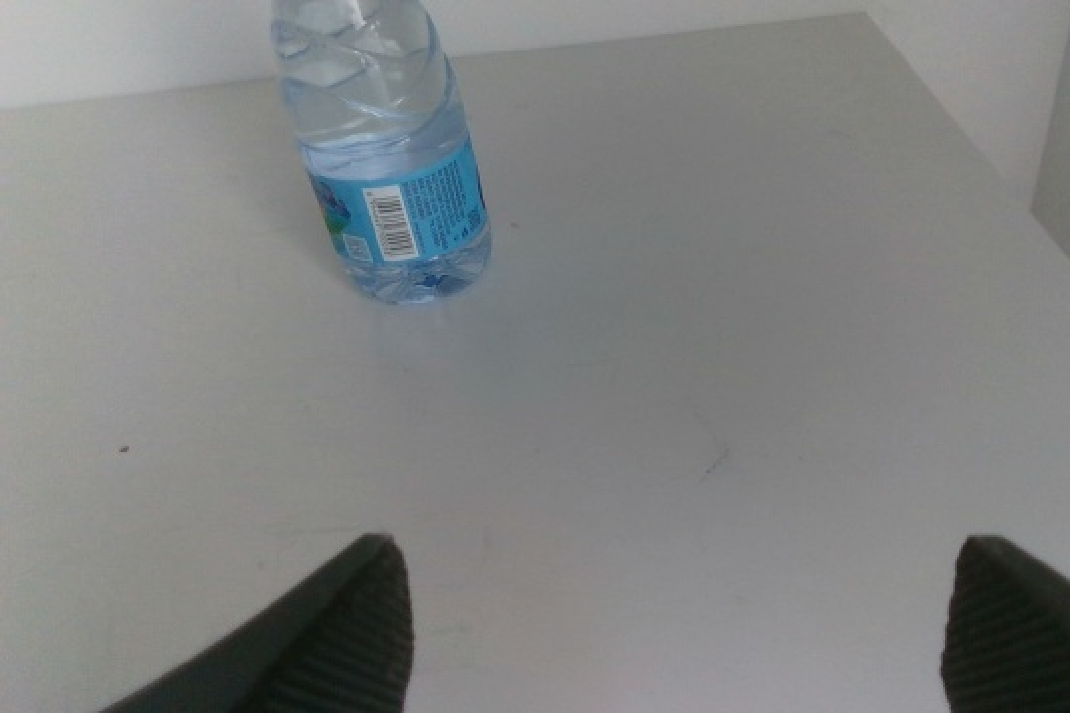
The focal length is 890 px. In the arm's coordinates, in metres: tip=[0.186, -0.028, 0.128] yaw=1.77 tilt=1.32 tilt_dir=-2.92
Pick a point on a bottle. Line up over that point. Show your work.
Bottle: pixel (387, 169)
Where the gripper would land: below the picture
Error right in the picture ≈ -0.104 m
Error up in the picture ≈ 0.242 m
Picture right, in the arm's axes = (cos(yaw), sin(yaw)) = (cos(1.77), sin(1.77)) = (-0.198, 0.980)
Picture up, in the arm's axes = (-sin(yaw), cos(yaw)) = (-0.980, -0.198)
Move = error right × picture right + error up × picture up = -0.104 × (-0.198, 0.980) + 0.242 × (-0.980, -0.198) = (-0.217, -0.150) m
Target = tip + move = (0.186, -0.028) + (-0.217, -0.150) = (-0.031, -0.178) m
Length of the move = √((-0.217)² + (-0.150)²) = 0.264 m
Lined up before the move (within 0.02 m)? 0.264 ≥ 0.02, so no
